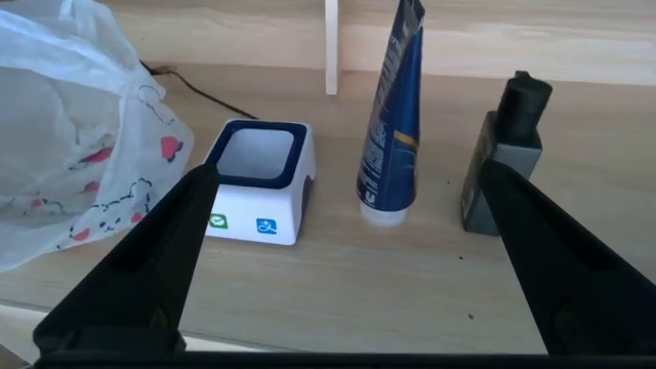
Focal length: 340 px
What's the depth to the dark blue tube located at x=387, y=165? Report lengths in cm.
26 cm.
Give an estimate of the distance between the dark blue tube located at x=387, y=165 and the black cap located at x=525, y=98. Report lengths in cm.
roughly 11 cm
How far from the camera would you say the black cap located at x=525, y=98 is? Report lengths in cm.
Estimated at 24 cm.
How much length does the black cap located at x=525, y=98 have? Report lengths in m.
Around 0.05 m long.
